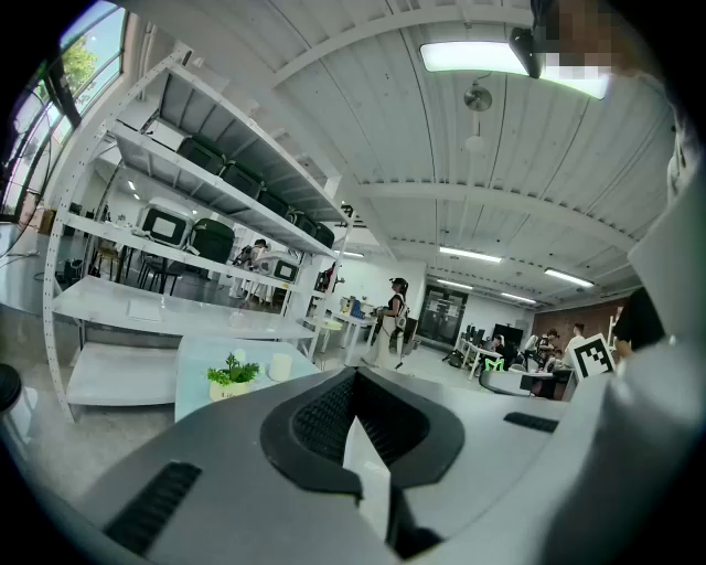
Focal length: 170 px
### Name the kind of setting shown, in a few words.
An indoor workshop or lab

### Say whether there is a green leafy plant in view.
Yes, there is one.

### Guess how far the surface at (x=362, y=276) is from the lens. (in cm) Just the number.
554

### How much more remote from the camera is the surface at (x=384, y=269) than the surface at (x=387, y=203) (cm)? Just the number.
238

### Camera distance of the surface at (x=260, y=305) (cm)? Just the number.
357

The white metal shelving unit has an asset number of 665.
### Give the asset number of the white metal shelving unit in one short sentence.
The shelving unit's asset number is 665.

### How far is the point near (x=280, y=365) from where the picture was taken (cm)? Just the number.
60

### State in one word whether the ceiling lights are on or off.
On

